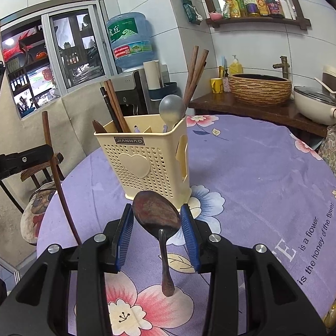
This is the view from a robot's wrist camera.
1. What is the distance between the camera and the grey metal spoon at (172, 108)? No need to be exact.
Around 0.20 m.
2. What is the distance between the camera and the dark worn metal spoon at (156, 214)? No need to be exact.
Around 0.12 m.
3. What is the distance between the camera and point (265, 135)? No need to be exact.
Around 0.42 m.
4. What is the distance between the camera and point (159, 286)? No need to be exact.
Around 0.17 m.
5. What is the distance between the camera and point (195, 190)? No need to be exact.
Around 0.31 m.
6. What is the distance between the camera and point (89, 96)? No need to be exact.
Around 0.90 m.
